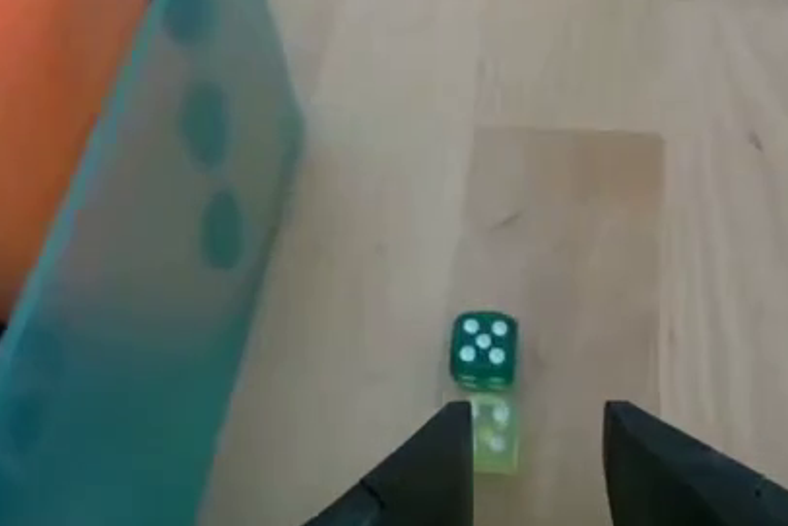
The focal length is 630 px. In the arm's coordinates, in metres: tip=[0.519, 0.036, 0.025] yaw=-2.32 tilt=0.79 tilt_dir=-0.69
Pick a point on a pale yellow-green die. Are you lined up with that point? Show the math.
Pale yellow-green die: at (493, 435)
Going straight down, the gripper lands at: (535, 448)
Offset right in the image ≈ -0.009 m
Offset up in the image ≈ 0.002 m
Image right, in the arm's axes = (cos(yaw), sin(yaw)) = (cos(-2.32), sin(-2.32)) = (-0.681, -0.732)
Image up, in the arm's axes = (-sin(yaw), cos(yaw)) = (0.732, -0.681)
Move = offset right × image right + offset up × image up = -0.009 × (-0.681, -0.732) + 0.002 × (0.732, -0.681) = (0.008, 0.005) m
Target = tip + move = (0.519, 0.036) + (0.008, 0.005) = (0.527, 0.041) m
Length of the move = √(0.008² + 0.005²) = 0.009 m
Lined up (within 0.02 m)? 0.009 < 0.02, so yes
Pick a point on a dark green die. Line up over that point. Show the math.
Dark green die: at (484, 348)
Going straight down, the gripper lands at: (535, 448)
Offset right in the image ≈ -0.011 m
Offset up in the image ≈ 0.019 m
Image right, in the arm's axes = (cos(yaw), sin(yaw)) = (cos(-2.32), sin(-2.32)) = (-0.681, -0.732)
Image up, in the arm's axes = (-sin(yaw), cos(yaw)) = (0.732, -0.681)
Move = offset right × image right + offset up × image up = -0.011 × (-0.681, -0.732) + 0.019 × (0.732, -0.681) = (0.021, -0.005) m
Target = tip + move = (0.519, 0.036) + (0.021, -0.005) = (0.540, 0.031) m
Length of the move = √(0.021² + (-0.005)²) = 0.022 m
Lined up already (within 0.02 m)? 0.022 ≥ 0.02, so no
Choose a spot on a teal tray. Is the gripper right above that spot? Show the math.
Teal tray: at (146, 348)
Going straight down, the gripper lands at: (535, 448)
Offset right in the image ≈ -0.065 m
Offset up in the image ≈ 0.009 m
Image right, in the arm's axes = (cos(yaw), sin(yaw)) = (cos(-2.32), sin(-2.32)) = (-0.681, -0.732)
Image up, in the arm's axes = (-sin(yaw), cos(yaw)) = (0.732, -0.681)
Move = offset right × image right + offset up × image up = -0.065 × (-0.681, -0.732) + 0.009 × (0.732, -0.681) = (0.051, 0.041) m
Target = tip + move = (0.519, 0.036) + (0.051, 0.041) = (0.570, 0.077) m
Length of the move = √(0.051² + 0.041²) = 0.065 m
Lined up (within 0.02 m)? 0.065 ≥ 0.02, so no
